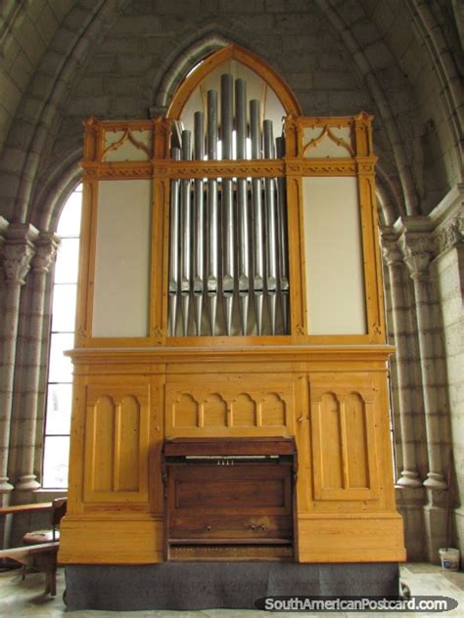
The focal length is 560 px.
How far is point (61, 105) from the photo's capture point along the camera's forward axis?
7.94 metres

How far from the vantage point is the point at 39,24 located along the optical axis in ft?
24.8

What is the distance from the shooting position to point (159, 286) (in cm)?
527

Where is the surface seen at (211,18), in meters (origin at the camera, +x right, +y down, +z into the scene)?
(-0.29, -4.22, 8.16)

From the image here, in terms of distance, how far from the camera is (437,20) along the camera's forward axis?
6562 mm

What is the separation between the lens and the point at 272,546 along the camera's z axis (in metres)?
4.66

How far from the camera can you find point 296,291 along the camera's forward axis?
5.22m

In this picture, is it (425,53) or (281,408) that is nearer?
(281,408)

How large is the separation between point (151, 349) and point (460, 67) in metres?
4.82

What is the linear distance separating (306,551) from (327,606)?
0.46 meters

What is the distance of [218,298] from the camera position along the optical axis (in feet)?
17.4

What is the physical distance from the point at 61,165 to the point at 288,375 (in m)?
4.80

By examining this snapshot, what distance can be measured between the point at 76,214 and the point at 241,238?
3749 millimetres

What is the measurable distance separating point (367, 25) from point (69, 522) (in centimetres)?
739

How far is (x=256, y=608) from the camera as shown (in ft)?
15.2

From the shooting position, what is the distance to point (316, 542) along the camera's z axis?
185 inches

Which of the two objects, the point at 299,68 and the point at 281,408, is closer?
the point at 281,408

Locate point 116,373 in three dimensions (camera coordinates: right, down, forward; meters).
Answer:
(-1.05, 0.58, 5.12)

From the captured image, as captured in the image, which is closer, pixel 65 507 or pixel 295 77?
pixel 65 507

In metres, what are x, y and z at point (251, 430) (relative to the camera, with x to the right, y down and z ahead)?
(0.17, 1.07, 4.95)

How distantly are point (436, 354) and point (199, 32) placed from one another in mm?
5555
